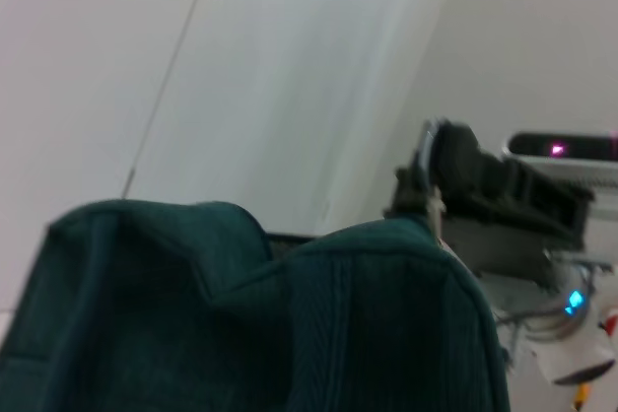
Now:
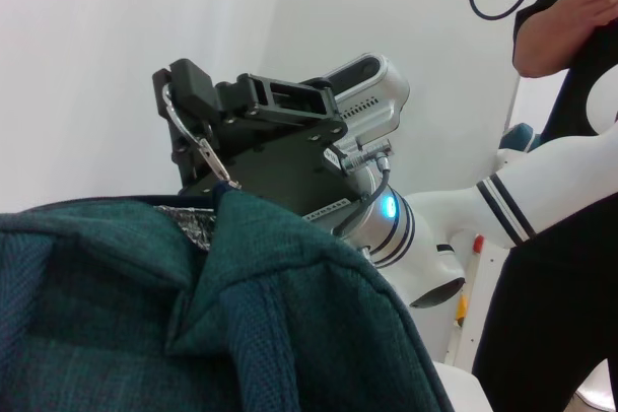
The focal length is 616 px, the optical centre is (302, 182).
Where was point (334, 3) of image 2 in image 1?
[484, 56]
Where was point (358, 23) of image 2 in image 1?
[507, 78]
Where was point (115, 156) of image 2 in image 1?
[261, 184]
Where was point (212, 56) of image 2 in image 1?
[360, 98]
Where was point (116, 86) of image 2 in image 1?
[273, 120]
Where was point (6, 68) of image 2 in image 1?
[190, 95]
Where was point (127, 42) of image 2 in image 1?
[290, 79]
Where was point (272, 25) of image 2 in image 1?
[418, 73]
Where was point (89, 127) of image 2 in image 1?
[246, 155]
